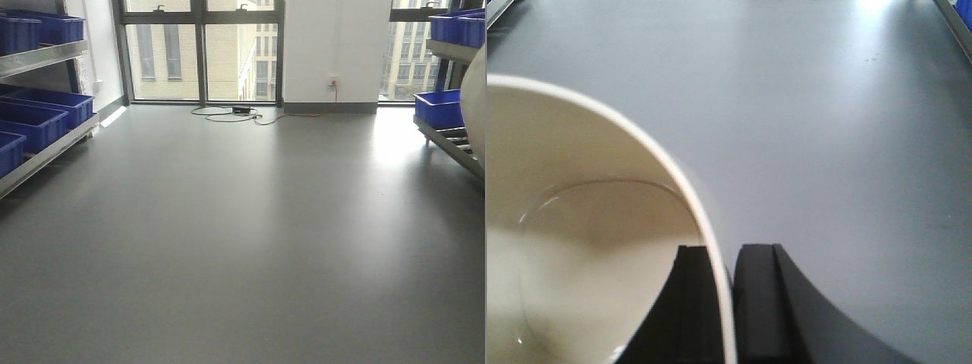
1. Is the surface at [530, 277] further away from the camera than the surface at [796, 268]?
Yes
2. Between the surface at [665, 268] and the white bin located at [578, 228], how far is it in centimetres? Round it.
4 cm
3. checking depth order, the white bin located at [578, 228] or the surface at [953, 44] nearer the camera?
The white bin located at [578, 228]
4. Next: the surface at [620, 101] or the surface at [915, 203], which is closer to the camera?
The surface at [915, 203]
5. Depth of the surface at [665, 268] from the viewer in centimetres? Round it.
17 cm
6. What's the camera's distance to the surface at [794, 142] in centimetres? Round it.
151 cm
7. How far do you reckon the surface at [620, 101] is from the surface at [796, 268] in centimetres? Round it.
183 cm
